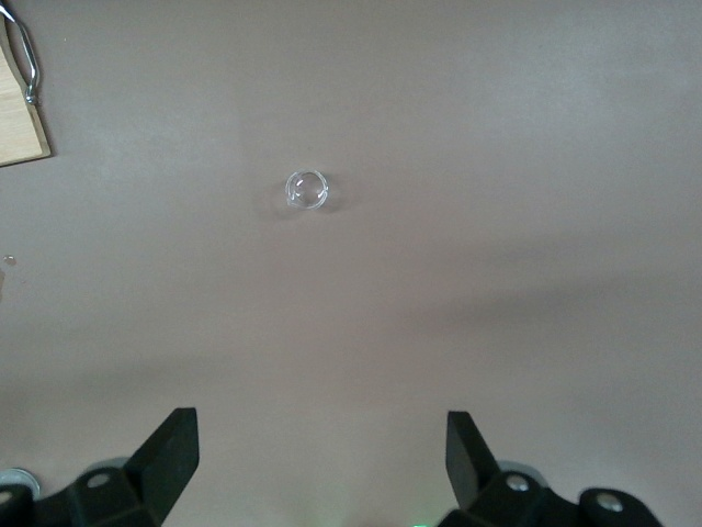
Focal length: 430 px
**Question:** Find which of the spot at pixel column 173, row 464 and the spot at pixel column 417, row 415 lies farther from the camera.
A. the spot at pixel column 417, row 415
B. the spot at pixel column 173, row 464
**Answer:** A. the spot at pixel column 417, row 415

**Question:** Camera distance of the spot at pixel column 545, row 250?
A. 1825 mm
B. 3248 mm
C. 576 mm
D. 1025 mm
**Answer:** C. 576 mm

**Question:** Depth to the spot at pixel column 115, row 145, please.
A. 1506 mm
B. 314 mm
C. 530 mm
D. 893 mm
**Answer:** C. 530 mm

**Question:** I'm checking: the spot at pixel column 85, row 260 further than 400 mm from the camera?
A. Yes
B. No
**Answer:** A. Yes

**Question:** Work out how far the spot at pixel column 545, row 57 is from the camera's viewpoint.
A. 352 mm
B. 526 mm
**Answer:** B. 526 mm

